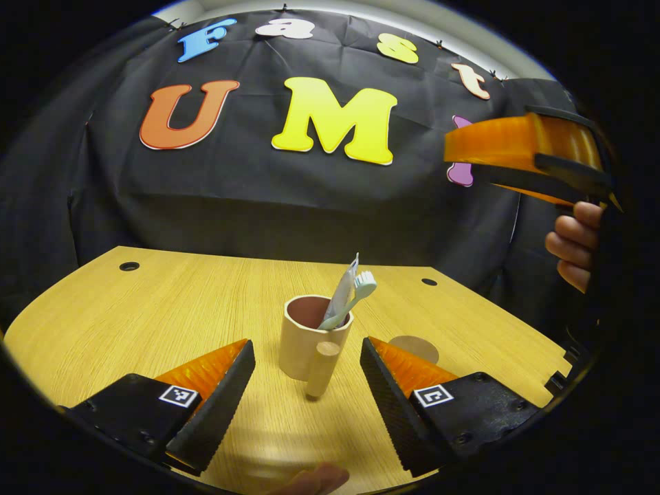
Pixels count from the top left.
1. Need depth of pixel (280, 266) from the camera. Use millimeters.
533 millimeters
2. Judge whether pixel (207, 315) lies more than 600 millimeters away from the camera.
no
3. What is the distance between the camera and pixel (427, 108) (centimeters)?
55.9 centimeters
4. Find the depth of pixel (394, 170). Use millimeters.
577 millimeters
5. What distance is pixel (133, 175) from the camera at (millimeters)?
380 millimeters
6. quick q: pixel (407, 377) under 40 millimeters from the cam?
no
